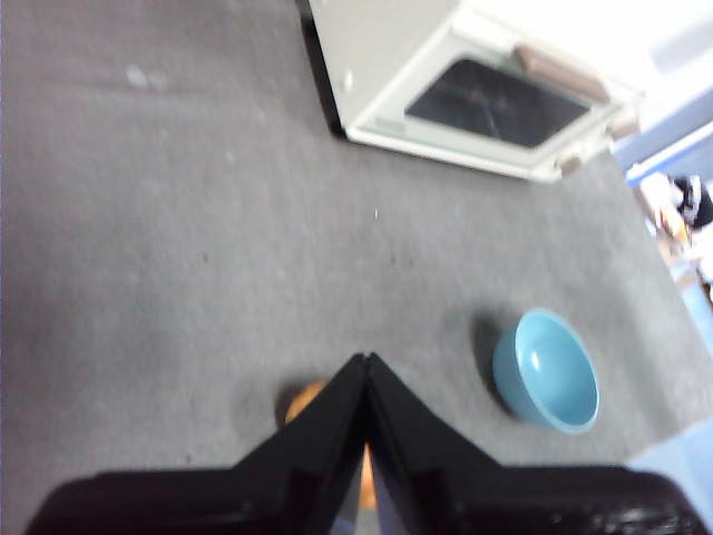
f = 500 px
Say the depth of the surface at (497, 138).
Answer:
About 58.2 centimeters
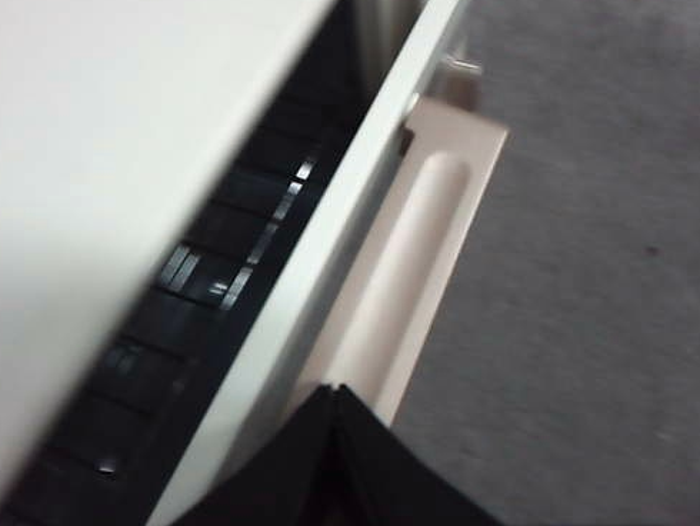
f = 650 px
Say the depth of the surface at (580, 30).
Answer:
About 44.0 centimeters
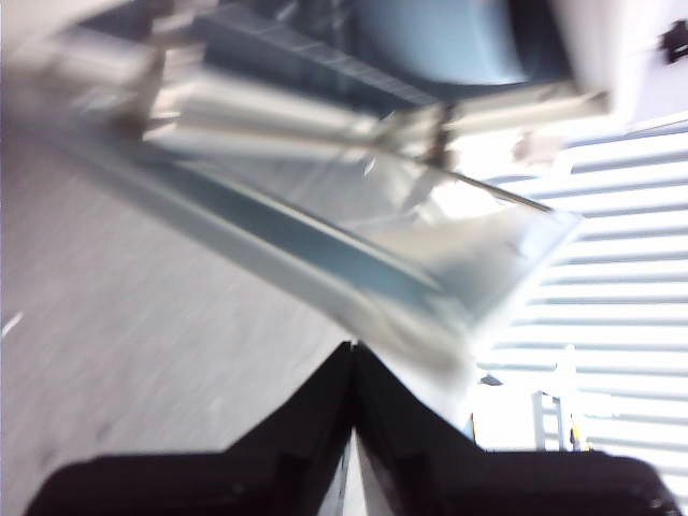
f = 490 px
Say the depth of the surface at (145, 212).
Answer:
About 23.6 centimeters
